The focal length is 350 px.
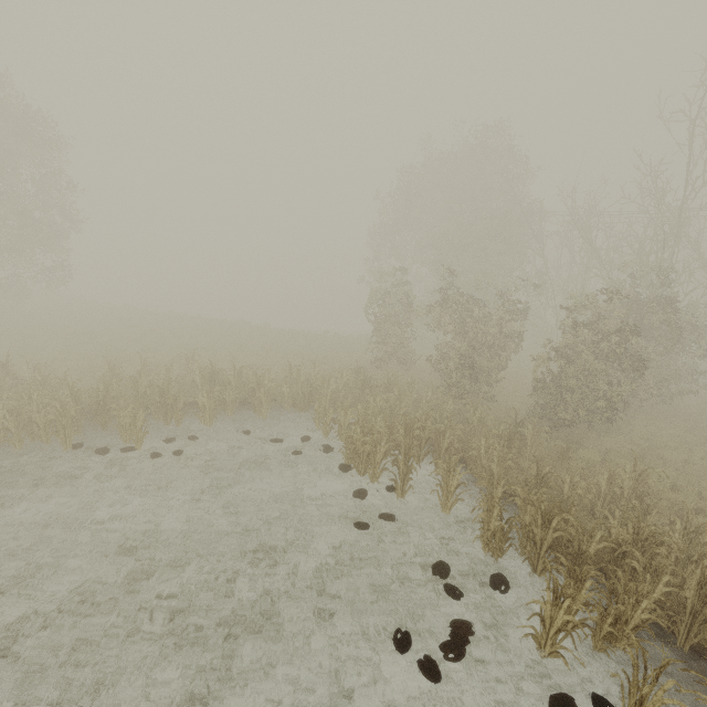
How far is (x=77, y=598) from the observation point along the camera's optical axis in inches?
261

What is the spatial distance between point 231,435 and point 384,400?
20.3 feet

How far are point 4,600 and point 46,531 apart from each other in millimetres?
1683

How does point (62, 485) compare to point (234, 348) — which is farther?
point (234, 348)

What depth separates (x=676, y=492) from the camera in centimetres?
1115

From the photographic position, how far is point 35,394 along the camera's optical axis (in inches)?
424

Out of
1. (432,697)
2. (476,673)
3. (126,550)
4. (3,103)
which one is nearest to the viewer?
(432,697)

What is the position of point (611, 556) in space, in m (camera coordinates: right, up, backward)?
(5.36, -4.21, -7.34)

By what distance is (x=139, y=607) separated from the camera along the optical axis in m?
6.59

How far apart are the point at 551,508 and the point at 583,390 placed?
7.27 metres

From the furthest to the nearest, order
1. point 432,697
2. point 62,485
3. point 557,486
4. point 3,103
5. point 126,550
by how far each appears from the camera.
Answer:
point 3,103
point 62,485
point 557,486
point 126,550
point 432,697

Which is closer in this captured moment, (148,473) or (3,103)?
(148,473)

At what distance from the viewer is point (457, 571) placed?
26.2ft

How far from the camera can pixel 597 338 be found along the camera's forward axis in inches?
515

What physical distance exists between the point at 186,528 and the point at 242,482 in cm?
204

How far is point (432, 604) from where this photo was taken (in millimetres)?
7180

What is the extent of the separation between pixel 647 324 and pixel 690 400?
27.5 ft

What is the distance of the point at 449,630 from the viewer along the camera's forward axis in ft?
22.0

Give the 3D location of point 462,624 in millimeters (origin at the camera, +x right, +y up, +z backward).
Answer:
(2001, -4987, -6500)

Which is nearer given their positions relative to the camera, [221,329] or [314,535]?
[314,535]

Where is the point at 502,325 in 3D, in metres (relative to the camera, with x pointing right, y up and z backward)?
(7.05, 1.34, -16.78)

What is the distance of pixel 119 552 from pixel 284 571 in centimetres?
359
